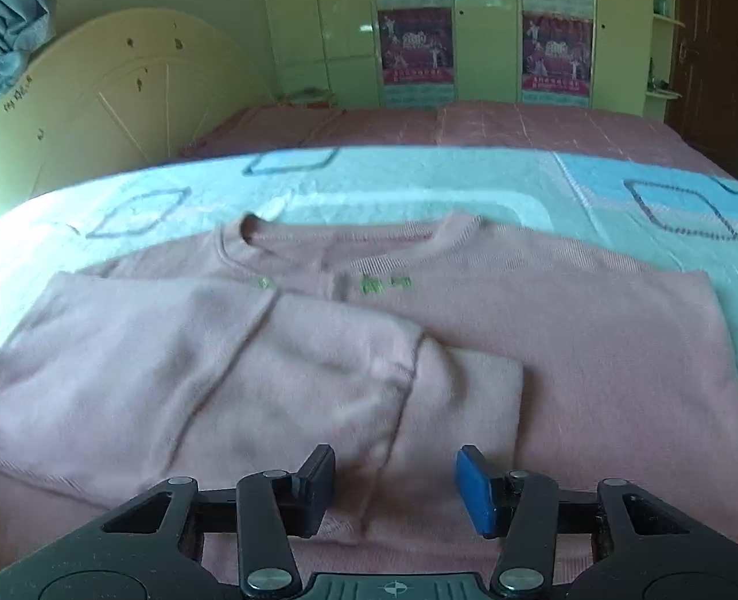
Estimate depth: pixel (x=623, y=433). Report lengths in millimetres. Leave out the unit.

158

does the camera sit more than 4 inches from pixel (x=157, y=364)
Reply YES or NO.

YES

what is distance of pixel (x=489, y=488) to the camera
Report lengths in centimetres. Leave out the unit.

9.2

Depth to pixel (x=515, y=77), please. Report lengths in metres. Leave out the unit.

1.994

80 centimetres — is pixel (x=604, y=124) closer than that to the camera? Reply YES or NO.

NO

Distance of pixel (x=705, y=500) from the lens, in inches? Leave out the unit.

4.8

